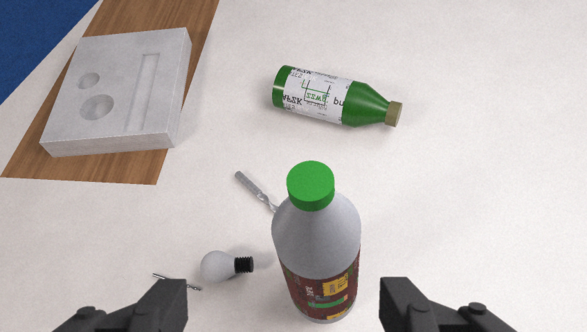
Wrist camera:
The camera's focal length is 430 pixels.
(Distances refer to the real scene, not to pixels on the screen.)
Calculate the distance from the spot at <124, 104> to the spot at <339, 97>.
around 281 mm
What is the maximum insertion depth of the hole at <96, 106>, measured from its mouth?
around 15 mm
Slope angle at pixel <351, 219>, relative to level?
around 64 deg
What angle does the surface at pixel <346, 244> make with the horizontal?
around 64 deg
